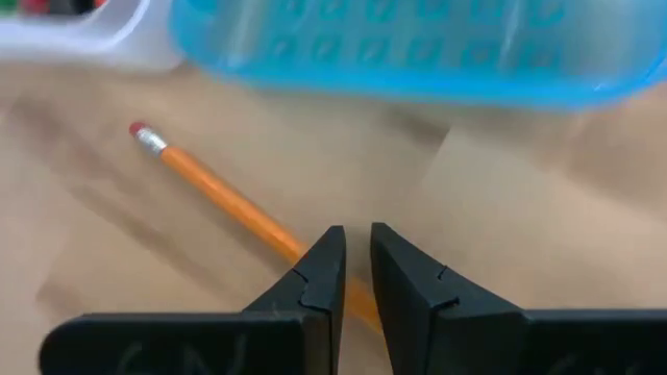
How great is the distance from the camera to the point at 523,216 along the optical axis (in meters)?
0.100

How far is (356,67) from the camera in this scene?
11.5 cm

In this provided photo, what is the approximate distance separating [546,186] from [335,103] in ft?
0.230

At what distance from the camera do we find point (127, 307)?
0.391 ft

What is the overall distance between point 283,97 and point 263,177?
0.028 meters

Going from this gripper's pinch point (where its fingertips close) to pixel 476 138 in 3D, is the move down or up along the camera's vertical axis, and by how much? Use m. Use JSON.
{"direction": "up", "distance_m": 0.034}

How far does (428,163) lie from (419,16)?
0.050 meters

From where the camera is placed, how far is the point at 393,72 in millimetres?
112

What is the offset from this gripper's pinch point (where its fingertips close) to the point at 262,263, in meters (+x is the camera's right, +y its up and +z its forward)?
(-0.034, -0.007, 0.002)

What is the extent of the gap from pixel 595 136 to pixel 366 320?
8.8cm

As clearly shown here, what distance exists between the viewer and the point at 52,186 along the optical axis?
133mm

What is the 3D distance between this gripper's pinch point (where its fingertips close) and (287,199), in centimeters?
2.9

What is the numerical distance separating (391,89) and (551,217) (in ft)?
0.205

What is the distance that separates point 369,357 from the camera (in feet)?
0.341

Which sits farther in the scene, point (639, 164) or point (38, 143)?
point (38, 143)

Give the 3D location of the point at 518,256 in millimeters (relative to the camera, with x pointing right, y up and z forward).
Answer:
(55, -21, 99)

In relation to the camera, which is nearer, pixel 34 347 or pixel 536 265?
pixel 536 265

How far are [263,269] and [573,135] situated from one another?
104 millimetres

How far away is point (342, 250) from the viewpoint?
87 millimetres

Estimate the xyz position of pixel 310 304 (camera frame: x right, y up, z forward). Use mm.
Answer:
(-4, -21, 60)

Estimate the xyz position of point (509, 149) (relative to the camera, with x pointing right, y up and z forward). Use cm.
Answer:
(5.4, 1.1, 10.4)

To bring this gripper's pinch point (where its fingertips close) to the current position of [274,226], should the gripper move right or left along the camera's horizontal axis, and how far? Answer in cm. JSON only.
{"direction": "left", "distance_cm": 2.9}

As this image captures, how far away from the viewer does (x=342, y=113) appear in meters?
0.113

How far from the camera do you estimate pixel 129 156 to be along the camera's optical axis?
0.127 m
